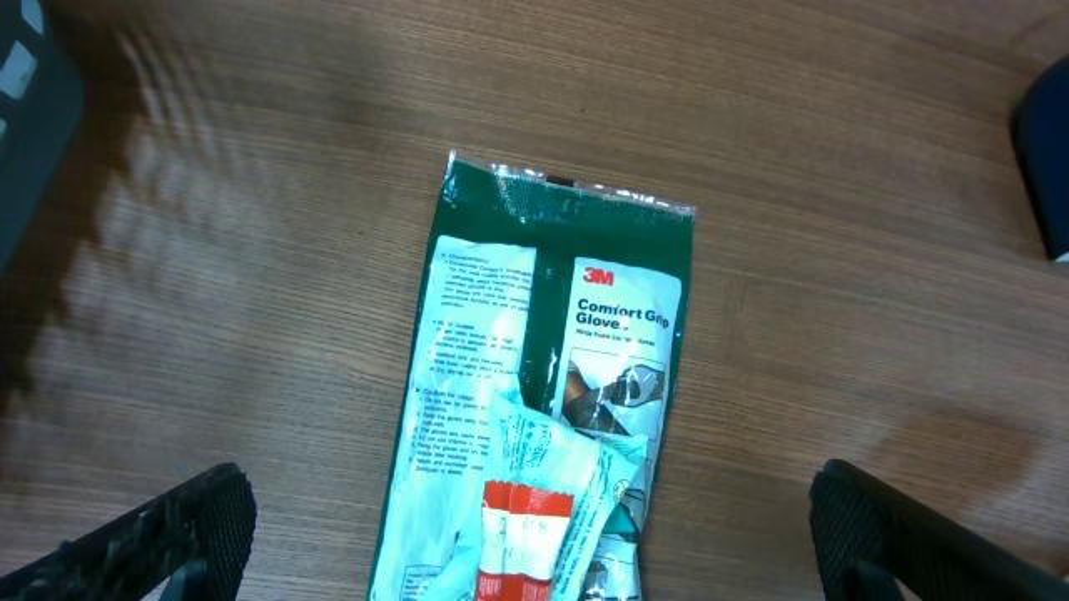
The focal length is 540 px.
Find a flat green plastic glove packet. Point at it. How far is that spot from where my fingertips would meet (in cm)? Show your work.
Where the fingertips would meet: pixel (536, 494), depth ~ 9.5 cm
Flat green plastic glove packet: pixel (568, 334), depth ~ 26.9 cm
Ahead = object depth - fingertip depth = 26.9 - 9.5 = 17.4 cm
Right of the fingertips ~ 1.4 cm
Down from the fingertips ~ -1.8 cm
Total distance = sqrt(ahead**2 + right**2 + down**2) = sqrt(17.4**2 + 1.4**2 + (-1.8)**2) = 17.5 cm
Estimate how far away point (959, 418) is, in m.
0.303
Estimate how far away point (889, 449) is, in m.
0.295
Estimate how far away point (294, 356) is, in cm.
26.4
